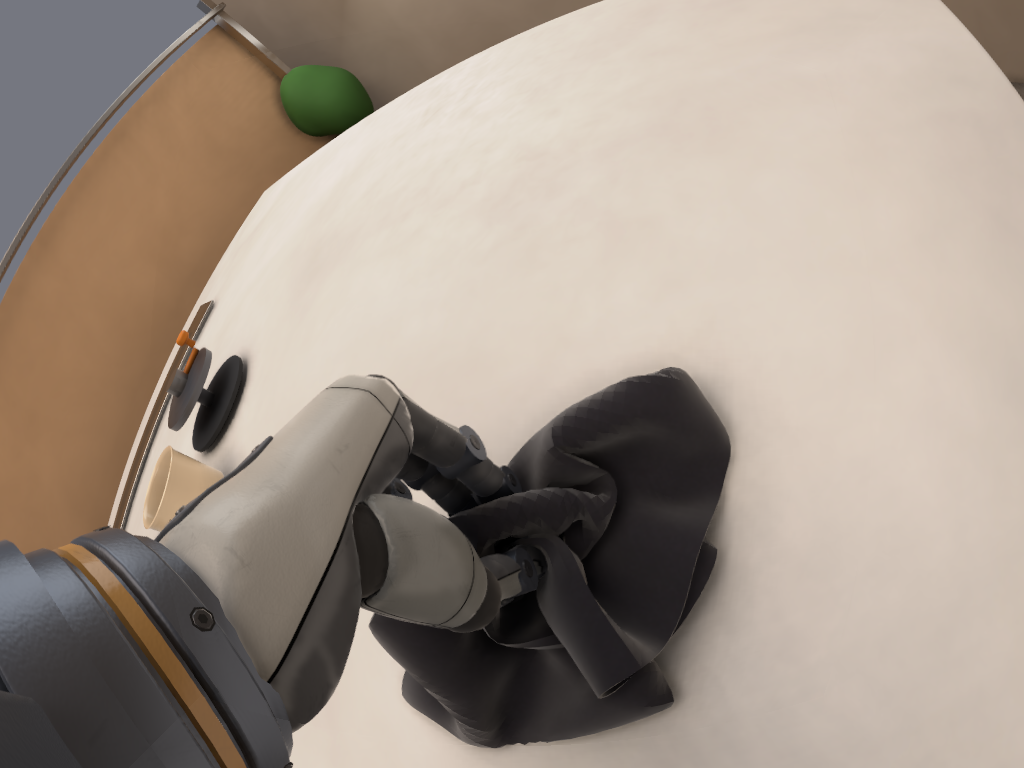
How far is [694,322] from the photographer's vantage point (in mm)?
220

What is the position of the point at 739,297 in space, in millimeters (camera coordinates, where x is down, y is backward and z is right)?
(-44, -211, 115)

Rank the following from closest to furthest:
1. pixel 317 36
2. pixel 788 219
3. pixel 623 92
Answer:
pixel 788 219 → pixel 623 92 → pixel 317 36

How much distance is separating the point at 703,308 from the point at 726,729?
0.196 m

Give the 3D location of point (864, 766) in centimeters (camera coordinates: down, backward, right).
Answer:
(14.0, -9.0, 12.9)

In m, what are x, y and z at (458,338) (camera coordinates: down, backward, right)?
(-0.032, -0.320, -0.037)

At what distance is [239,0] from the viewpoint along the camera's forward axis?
133.0cm

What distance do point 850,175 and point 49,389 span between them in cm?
178.8

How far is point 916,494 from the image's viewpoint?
0.416ft

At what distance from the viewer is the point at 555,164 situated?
354 millimetres

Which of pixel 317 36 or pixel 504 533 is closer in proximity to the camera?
pixel 504 533

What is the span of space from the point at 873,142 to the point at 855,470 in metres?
0.205

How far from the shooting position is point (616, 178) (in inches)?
11.95

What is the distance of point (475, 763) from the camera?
17.4 centimetres

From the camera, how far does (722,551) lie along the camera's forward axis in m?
0.166

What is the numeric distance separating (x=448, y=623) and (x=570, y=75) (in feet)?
1.698

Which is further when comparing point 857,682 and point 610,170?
point 610,170

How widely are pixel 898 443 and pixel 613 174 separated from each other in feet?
0.844

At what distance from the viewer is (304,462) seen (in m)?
0.090

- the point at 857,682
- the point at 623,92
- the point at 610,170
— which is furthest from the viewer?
the point at 623,92

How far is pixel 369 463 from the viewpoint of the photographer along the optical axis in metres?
0.105

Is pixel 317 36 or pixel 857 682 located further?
pixel 317 36

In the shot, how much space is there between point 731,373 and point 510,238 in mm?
205
